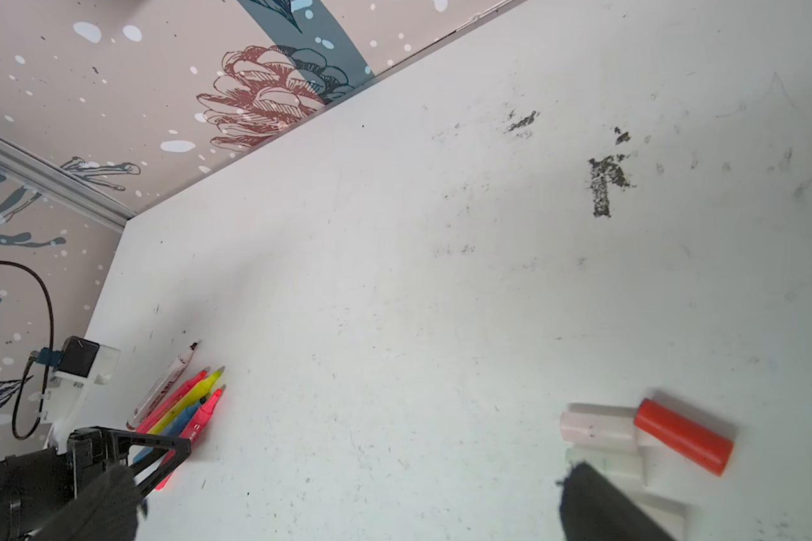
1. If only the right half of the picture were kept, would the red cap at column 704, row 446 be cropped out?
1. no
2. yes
1. no
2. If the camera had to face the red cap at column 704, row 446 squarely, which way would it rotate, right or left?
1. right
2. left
1. right
